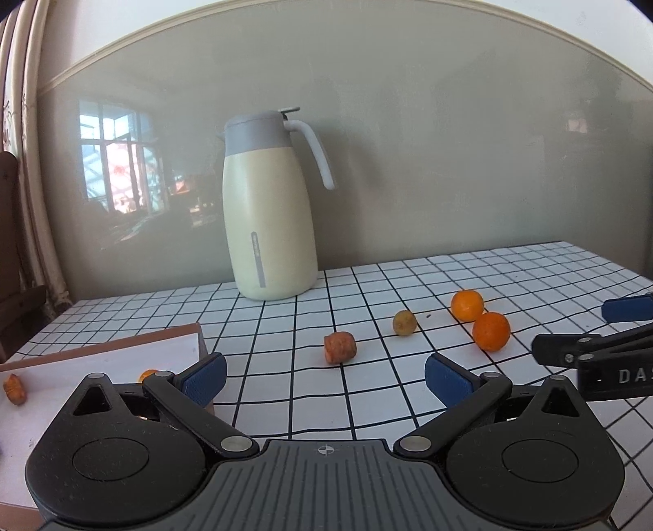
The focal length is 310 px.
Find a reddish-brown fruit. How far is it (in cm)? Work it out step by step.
Location: (339, 347)
Edges: (323, 351), (356, 343)
Span in the image = √((356 − 323)² + (351 − 343)²) = 34 px
Actual span ≈ 3.1 cm
Distance from the camera = focal length × actual span ÷ span in the image = 310 × 3.1 ÷ 34 = 28.3 cm
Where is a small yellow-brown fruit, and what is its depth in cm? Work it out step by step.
Location: (405, 322)
Edges: (405, 309), (405, 336)
Span in the image = 336 − 309 = 27 px
Actual span ≈ 2.8 cm
Distance from the camera = focal length × actual span ÷ span in the image = 310 × 2.8 ÷ 27 = 32.1 cm
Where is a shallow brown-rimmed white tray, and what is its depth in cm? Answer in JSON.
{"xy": [122, 356], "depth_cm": 26.5}
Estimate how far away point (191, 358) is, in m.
0.29
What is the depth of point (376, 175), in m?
0.52
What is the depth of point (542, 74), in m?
0.45
